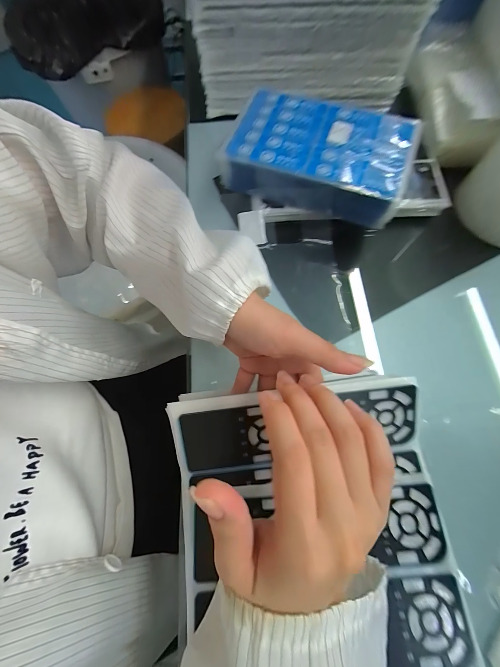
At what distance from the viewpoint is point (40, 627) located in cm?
16.7

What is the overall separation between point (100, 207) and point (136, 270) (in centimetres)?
6.1

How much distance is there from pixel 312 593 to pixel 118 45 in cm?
124.2

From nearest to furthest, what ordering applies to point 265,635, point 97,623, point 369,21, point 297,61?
1. point 265,635
2. point 97,623
3. point 369,21
4. point 297,61

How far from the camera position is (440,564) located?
0.194 meters

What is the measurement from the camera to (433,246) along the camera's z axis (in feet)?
1.502

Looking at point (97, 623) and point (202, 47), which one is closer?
point (97, 623)

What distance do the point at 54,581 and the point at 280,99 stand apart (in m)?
0.493

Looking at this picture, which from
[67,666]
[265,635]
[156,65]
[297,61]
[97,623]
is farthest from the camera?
[156,65]

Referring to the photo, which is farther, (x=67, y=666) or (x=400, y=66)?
(x=400, y=66)

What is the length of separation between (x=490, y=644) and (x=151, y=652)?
292 millimetres

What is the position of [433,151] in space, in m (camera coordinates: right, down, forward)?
(0.239, -0.237, 0.328)

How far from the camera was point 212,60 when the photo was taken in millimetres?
314

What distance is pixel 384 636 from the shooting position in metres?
0.162

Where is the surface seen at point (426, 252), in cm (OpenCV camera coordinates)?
(33.1, -15.1, 47.3)

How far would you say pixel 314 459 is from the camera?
129 millimetres

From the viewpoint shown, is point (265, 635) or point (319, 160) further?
point (319, 160)

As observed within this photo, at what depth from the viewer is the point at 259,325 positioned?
16.6 cm

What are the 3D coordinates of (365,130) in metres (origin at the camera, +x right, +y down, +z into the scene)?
(0.124, -0.219, 0.272)

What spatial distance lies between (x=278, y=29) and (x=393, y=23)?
128 millimetres

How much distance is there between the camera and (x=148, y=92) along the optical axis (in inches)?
32.88

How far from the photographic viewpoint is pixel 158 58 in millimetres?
791

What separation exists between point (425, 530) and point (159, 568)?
269 mm
